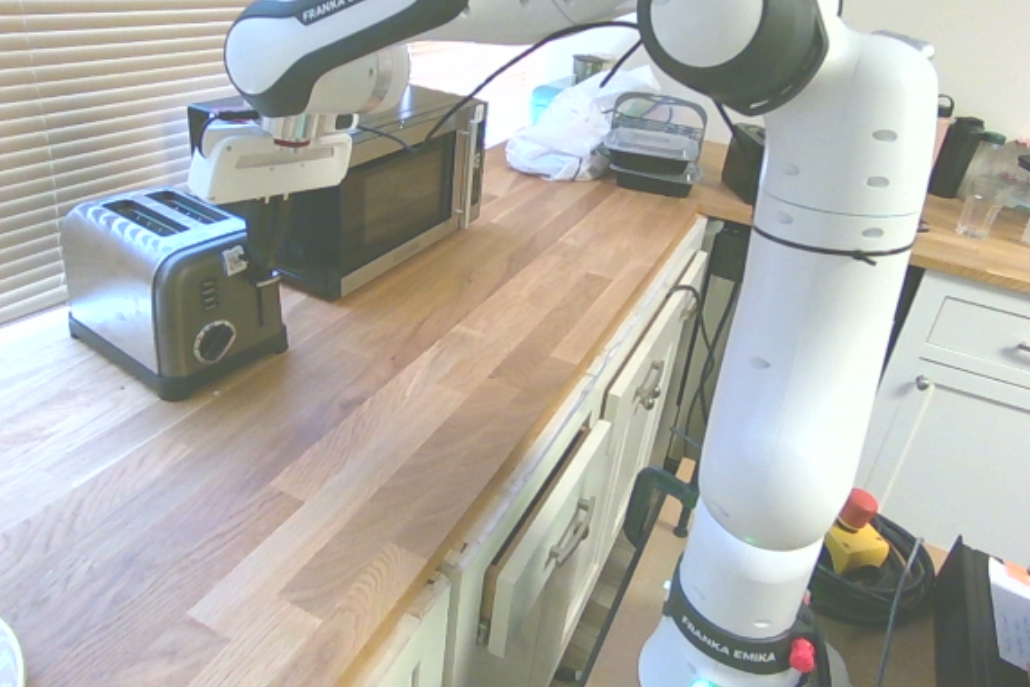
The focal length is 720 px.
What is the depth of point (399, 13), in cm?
54.8
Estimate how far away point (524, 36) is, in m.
0.57
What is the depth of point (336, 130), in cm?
82.0
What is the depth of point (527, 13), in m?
0.55
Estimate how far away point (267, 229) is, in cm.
83.8
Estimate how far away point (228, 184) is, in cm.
74.8
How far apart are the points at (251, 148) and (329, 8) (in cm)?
23.4
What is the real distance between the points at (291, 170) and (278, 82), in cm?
21.6
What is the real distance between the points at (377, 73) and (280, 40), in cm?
10.6
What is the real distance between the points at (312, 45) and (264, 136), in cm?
20.2
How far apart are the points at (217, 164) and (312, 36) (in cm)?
21.2
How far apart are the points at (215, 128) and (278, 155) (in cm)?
8.3
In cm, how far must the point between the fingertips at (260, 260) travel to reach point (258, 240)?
3.5
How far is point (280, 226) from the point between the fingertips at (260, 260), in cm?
5.2
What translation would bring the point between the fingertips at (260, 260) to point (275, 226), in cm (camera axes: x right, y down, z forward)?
2.5, -4.0, -2.3
